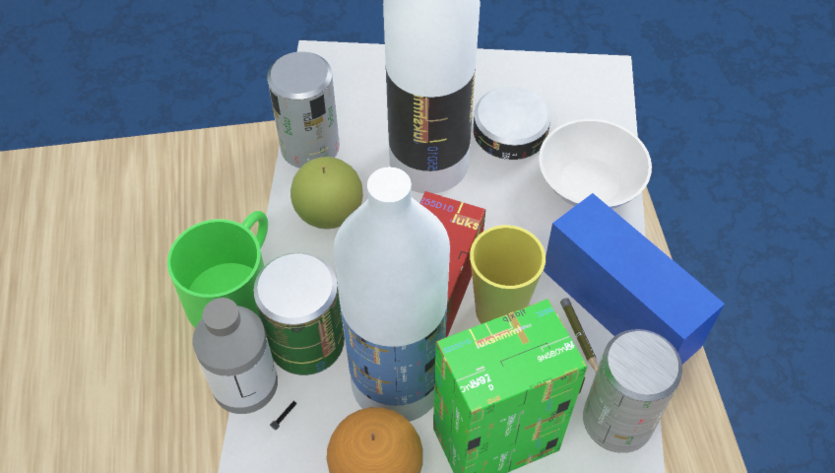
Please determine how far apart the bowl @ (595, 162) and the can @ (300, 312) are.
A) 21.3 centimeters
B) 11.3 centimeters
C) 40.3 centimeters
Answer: C
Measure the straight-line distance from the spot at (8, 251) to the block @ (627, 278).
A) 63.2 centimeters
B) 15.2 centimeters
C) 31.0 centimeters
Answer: A
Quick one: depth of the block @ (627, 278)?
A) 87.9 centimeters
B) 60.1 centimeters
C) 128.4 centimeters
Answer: A
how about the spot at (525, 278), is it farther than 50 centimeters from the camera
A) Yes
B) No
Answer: A
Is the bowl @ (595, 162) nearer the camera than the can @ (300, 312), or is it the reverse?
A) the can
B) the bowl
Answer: A
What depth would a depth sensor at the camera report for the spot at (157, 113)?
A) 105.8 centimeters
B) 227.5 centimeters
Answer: B
